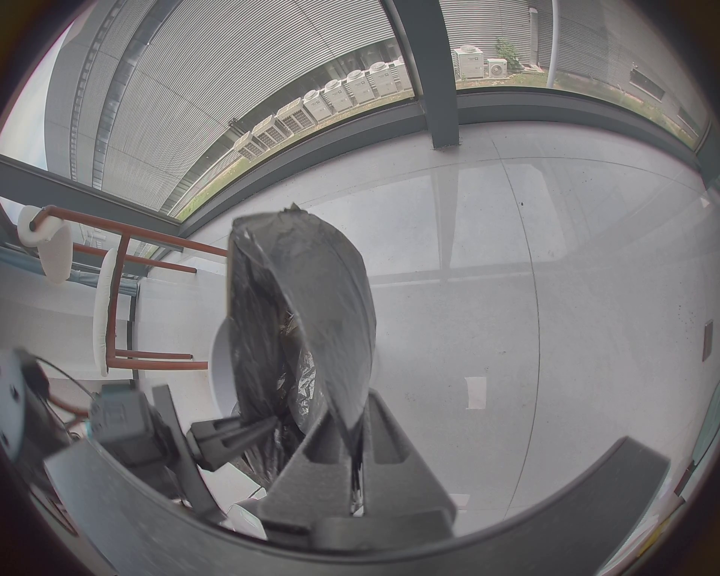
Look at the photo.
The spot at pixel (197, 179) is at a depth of 0.592 metres.
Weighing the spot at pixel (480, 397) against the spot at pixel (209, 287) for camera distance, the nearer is the spot at pixel (480, 397).
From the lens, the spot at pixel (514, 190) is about 0.305 metres away.
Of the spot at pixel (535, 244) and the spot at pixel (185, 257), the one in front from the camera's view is the spot at pixel (535, 244).
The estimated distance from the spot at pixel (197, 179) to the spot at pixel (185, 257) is 0.530 metres.
